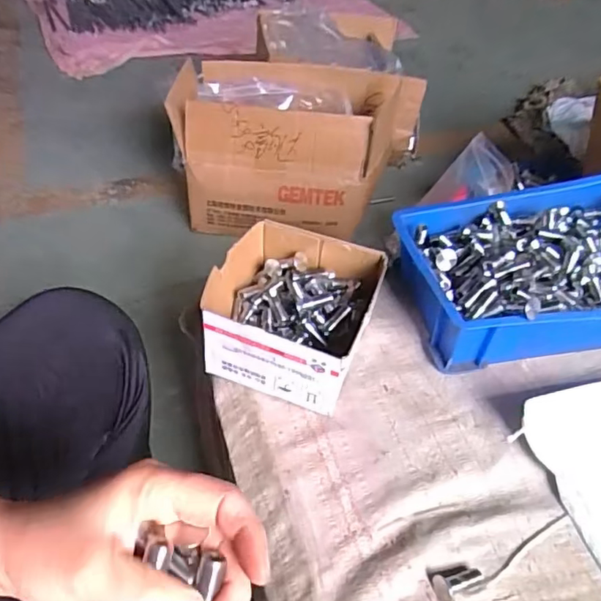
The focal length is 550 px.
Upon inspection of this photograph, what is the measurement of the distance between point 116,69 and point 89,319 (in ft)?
5.41

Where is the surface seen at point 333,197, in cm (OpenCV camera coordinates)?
(6.2, -19.7, 109.9)

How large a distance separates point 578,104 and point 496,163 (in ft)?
2.22

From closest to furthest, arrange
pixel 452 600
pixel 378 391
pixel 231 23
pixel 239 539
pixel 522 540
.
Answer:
pixel 239 539 → pixel 452 600 → pixel 522 540 → pixel 378 391 → pixel 231 23

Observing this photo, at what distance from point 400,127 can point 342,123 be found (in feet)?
1.01

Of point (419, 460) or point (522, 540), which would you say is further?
point (419, 460)

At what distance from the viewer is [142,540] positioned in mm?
234

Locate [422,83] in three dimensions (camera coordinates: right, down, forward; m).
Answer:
(0.257, -0.460, 1.242)

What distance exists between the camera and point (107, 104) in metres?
1.62

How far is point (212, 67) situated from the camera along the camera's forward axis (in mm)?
1222

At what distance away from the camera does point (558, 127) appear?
5.161 ft

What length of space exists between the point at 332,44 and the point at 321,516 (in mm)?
1075

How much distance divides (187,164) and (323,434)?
0.78m

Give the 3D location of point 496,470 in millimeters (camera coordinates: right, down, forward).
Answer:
(168, 147, 470)

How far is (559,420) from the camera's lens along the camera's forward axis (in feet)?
1.58

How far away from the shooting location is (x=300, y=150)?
1064 millimetres

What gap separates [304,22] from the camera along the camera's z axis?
1263mm

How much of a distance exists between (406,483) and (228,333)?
196 millimetres

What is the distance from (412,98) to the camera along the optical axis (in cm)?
126.2

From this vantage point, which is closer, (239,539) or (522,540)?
(239,539)

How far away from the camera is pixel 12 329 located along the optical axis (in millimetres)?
436

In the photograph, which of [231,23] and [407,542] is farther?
[231,23]

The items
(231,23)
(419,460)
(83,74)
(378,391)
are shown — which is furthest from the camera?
(231,23)
